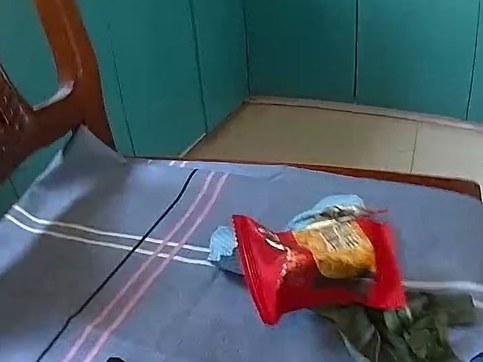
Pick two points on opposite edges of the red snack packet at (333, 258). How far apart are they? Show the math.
True size ≈ 8.3 cm
Endpoints: (243, 271), (394, 251)
Size in the image = √((394 − 243)² + (271 − 251)²) = 152 px
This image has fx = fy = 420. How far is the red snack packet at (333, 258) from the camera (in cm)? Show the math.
Depth = focal length × true size / size in the image = 420 × 8.3 / 152 = 22.9 cm
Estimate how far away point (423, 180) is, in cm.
37.1
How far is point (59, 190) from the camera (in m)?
0.38
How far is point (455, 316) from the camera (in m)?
0.23
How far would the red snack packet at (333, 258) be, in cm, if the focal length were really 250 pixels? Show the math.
Depth = focal length × true size / size in the image = 250 × 8.3 / 152 = 13.7 cm
